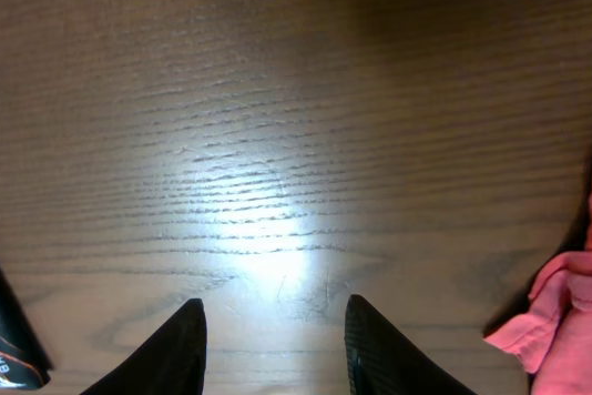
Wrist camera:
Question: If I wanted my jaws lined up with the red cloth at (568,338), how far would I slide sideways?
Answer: 6.1 inches to the right

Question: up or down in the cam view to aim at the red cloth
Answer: down

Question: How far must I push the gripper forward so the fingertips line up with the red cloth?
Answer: 2.7 inches

